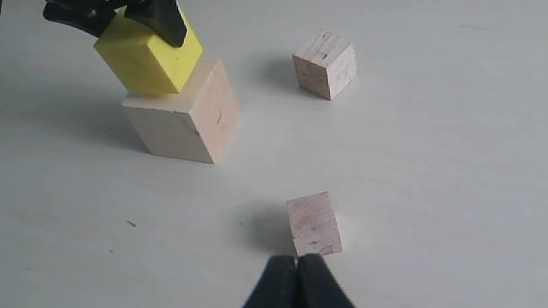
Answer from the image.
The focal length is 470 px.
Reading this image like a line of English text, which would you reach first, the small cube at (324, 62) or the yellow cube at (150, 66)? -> the yellow cube
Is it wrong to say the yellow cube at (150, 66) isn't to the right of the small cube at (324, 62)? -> no
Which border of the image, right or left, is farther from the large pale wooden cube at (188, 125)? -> right
